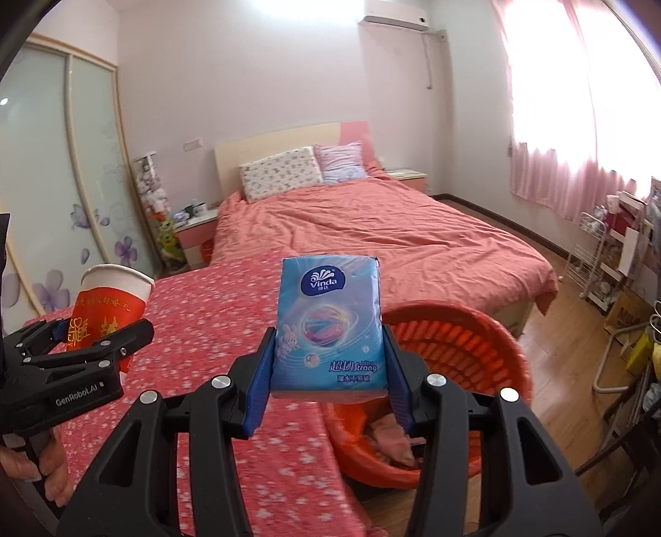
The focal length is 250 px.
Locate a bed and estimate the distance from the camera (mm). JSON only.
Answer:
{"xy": [372, 231], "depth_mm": 1245}

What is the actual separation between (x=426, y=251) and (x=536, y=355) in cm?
82.2

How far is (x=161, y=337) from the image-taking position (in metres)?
0.355

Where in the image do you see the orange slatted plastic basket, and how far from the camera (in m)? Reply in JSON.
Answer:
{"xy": [474, 351], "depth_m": 0.342}

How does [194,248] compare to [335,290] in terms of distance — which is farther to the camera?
[194,248]

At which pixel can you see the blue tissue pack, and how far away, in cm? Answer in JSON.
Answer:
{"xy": [328, 322], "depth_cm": 10.8}

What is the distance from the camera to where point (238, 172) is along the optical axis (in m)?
2.026

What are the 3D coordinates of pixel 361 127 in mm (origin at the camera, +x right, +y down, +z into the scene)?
(311, -1392, 2210)

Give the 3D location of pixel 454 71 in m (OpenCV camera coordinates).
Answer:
(1.416, -2.247, 1.973)

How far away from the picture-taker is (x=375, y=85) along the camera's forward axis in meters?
2.073

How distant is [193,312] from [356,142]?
7.483 feet

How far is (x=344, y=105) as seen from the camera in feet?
6.911

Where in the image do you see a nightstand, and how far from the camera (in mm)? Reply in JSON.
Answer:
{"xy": [193, 235], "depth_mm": 1900}

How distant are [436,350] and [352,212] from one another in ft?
3.993

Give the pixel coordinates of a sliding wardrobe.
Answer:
(54,174)

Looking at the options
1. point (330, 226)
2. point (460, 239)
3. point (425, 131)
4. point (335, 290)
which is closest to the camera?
point (335, 290)

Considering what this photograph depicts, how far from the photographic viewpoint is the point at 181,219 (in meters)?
1.898

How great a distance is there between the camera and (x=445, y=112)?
2.386 meters

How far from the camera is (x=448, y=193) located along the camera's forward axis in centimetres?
286.1

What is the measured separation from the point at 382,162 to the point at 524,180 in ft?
4.866

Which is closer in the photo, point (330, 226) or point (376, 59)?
point (330, 226)

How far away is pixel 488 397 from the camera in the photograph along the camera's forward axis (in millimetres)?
69
